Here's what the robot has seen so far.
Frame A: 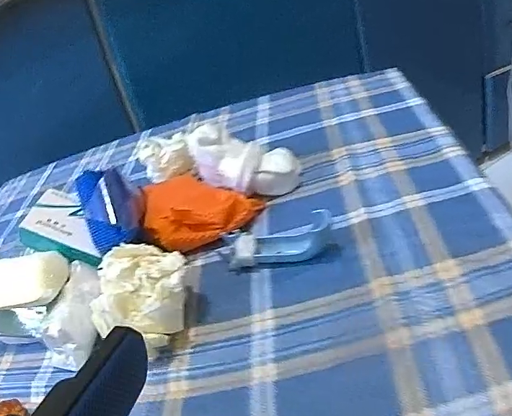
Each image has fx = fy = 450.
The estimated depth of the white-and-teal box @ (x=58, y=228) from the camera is 30.2 cm.
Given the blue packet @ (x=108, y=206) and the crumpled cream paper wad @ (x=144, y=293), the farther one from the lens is the blue packet.
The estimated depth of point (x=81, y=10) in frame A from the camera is 61.4 cm.
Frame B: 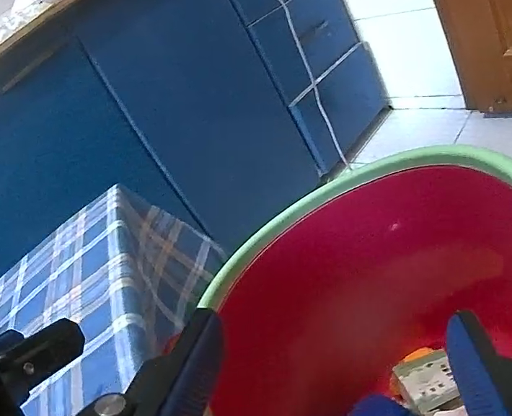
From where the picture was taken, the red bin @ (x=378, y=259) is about 36.3 cm away.
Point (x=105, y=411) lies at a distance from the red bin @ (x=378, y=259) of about 31.6 cm.
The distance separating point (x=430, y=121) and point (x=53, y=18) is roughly 109.1 cm.
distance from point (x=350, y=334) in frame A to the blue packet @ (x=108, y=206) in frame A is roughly 17.3 cm
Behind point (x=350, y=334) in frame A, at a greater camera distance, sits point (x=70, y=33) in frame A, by 41.1 cm.
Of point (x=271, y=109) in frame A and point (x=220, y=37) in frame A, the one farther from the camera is point (x=220, y=37) in frame A.
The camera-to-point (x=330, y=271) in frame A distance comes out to 25.5 cm.
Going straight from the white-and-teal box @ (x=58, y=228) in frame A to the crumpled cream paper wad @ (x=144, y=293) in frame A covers 11.0 cm.
